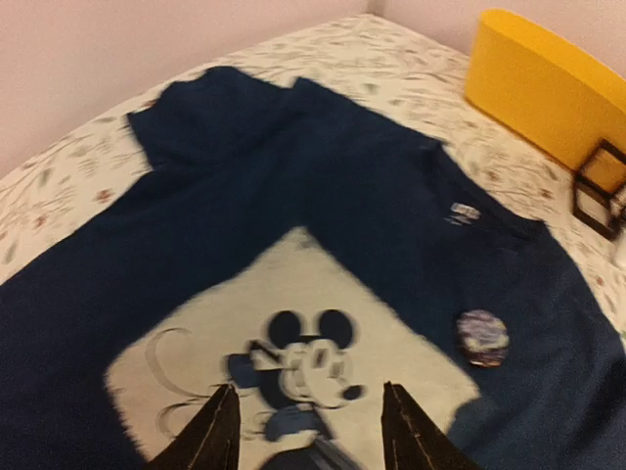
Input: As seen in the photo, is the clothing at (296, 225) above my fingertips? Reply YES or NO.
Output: YES.
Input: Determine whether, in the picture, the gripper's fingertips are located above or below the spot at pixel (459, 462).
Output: Above.
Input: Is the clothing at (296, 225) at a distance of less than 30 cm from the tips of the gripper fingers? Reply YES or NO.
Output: YES.
